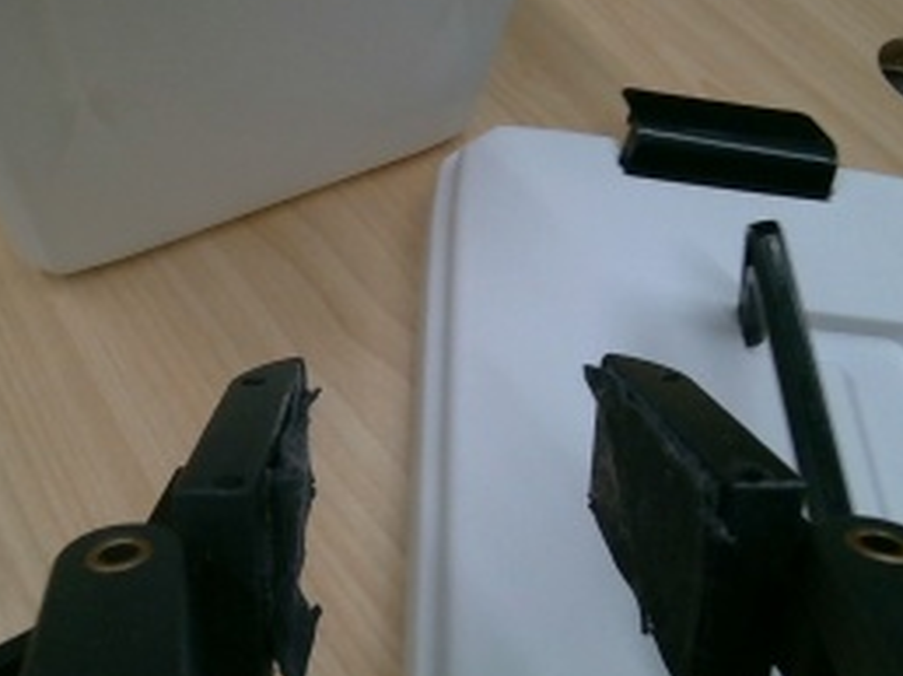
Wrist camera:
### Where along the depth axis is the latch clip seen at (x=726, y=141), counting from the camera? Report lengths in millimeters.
The distance between the lens and the latch clip seen at (x=726, y=141) is 233 millimeters.

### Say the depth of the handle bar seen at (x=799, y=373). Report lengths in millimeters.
Measured from the camera, the handle bar seen at (x=799, y=373) is 187 millimeters away.

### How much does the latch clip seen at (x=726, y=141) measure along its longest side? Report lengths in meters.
Tip to tip, the latch clip seen at (x=726, y=141) measures about 0.067 meters.

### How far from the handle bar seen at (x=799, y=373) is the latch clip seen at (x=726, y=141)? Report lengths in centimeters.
Between the latch clip seen at (x=726, y=141) and the handle bar seen at (x=799, y=373), the distance is 8.5 centimeters.

